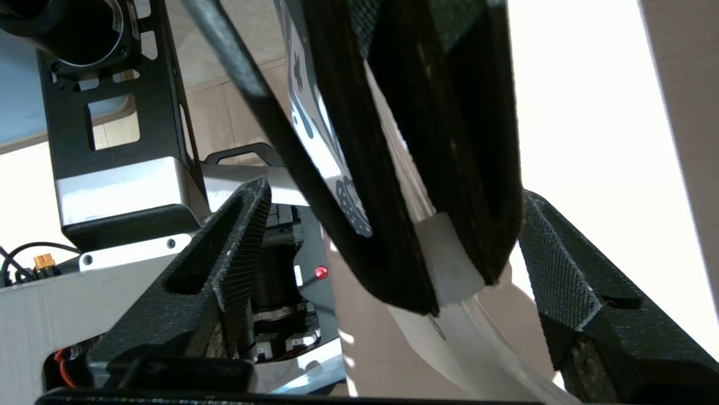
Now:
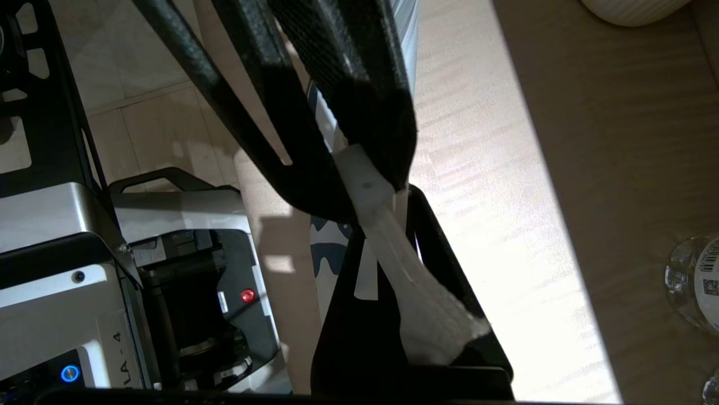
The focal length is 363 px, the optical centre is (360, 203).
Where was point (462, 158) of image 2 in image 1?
[564, 162]
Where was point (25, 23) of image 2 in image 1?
[141, 8]
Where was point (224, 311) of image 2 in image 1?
[299, 285]
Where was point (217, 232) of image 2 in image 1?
[297, 208]
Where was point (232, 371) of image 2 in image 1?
[303, 341]
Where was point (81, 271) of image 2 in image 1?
[173, 239]
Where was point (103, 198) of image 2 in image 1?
[194, 173]
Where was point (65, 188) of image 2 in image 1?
[164, 162]
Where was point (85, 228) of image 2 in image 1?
[179, 200]
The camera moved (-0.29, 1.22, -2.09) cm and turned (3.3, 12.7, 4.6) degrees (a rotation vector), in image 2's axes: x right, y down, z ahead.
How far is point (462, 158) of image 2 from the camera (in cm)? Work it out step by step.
In image 1: (564, 162)
Lens distortion: small
With the camera's turn undone = (564, 162) rotated by (-3.3, -12.7, -4.6) degrees = (465, 174)
Disparity in y = 174 − 158 = 16 px
Pixels from centre = 174 − 203 = -29 px
Depth = (focal length × move down − pixels from centre × move ahead) / disparity = (363 × 1.22 − (-29) × (-2.09)) / 16 = (442.86 − 60.61) / 16 = 382.25 / 16 = 23.9 cm
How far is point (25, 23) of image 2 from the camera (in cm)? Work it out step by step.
In image 1: (141, 8)
Lens distortion: small
With the camera's turn undone = (141, 8) rotated by (-3.3, -12.7, -4.6) degrees = (4, 25)
Disparity in x = 4 − 25 = -21 px
Pixels from centre = 4 − 360 = -356 px
Depth = (focal length × move right − pixels from centre × move ahead) / disparity = (363 × (-0.29) − (-356) × (-2.09)) / (-21) = (-105.27 − 744.04) / (-21) = -849.31 / (-21) = 40.4 cm
